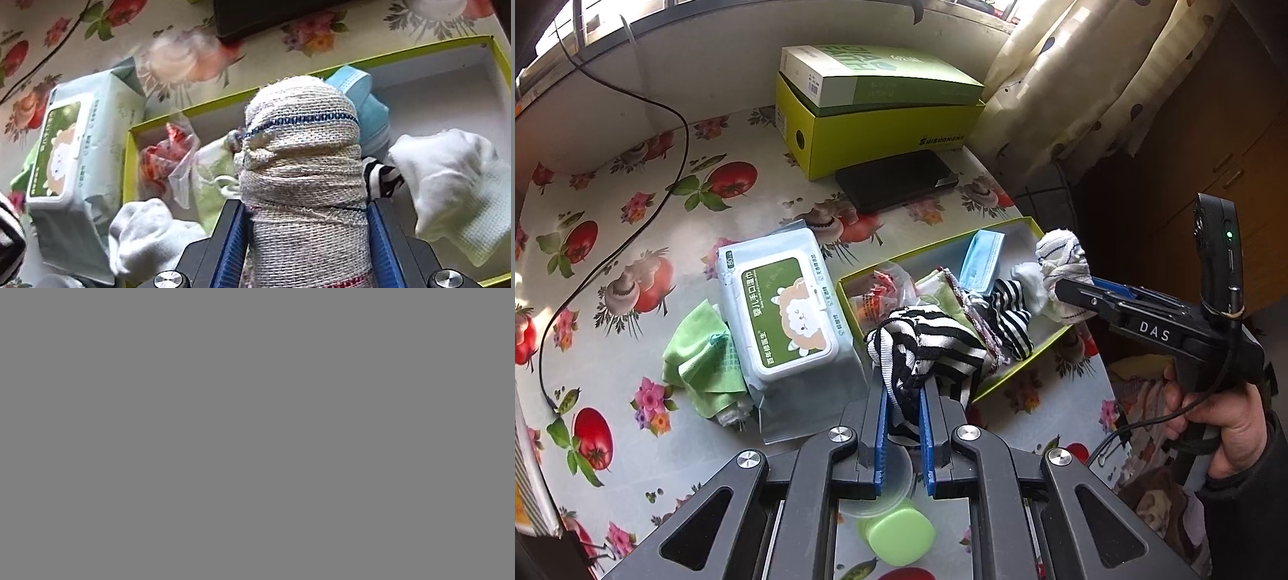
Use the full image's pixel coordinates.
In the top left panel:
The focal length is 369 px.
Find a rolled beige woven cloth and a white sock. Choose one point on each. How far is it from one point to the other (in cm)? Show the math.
Rolled beige woven cloth: pixel (305, 186), depth ≈ 10.5 cm
White sock: pixel (461, 193), depth ≈ 18.0 cm
Difference in the image plane ≈ 8.5 cm
Depth difference = 18.0 - 10.5 = 7.5 cm
Straight-line distance = √(difference in the image plane² + depth difference²) = √(8.5² + 7.5²) = 11.3 cm
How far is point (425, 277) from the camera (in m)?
0.079
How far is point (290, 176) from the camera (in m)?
0.107
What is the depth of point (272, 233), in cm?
10.4
